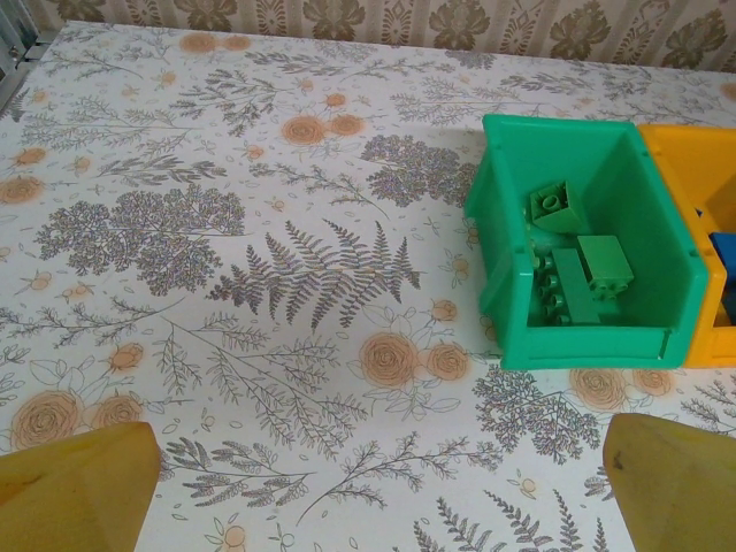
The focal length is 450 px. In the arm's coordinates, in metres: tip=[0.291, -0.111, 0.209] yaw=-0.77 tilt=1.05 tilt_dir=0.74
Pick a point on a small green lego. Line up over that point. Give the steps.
Small green lego: pixel (610, 275)
Where the gripper would land: (344, 528)
Gap right in the picture ~ 0.184 m
Gap up in the picture ~ 0.153 m
Picture right, in the arm's axes = (cos(yaw), sin(yaw)) = (cos(-0.77), sin(-0.77)) = (0.718, -0.696)
Picture up, in the arm's axes = (-sin(yaw), cos(yaw)) = (0.696, 0.718)
Move = gap right * picture right + gap up * picture up = 0.184 * (0.718, -0.696) + 0.153 * (0.696, 0.718) = (0.239, -0.018) m
Target = tip + move = (0.291, -0.111) + (0.239, -0.018) = (0.530, -0.129) m
Length of the move = sqrt(0.239**2 + (-0.018)**2) = 0.240 m
Lined up already (within 0.02 m)? 0.240 >= 0.02, so no
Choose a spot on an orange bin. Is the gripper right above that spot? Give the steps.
Orange bin: pixel (694, 158)
Where the gripper would land: (344, 528)
Gap right in the picture ~ 0.275 m
Gap up in the picture ~ 0.255 m
Picture right, in the arm's axes = (cos(yaw), sin(yaw)) = (cos(-0.77), sin(-0.77)) = (0.718, -0.696)
Picture up, in the arm's axes = (-sin(yaw), cos(yaw)) = (0.696, 0.718)
Move = gap right * picture right + gap up * picture up = 0.275 * (0.718, -0.696) + 0.255 * (0.696, 0.718) = (0.375, -0.008) m
Target = tip + move = (0.291, -0.111) + (0.375, -0.008) = (0.666, -0.119) m
Length of the move = sqrt(0.375**2 + (-0.008)**2) = 0.375 m
Lined up (within 0.02 m)? 0.375 >= 0.02, so no
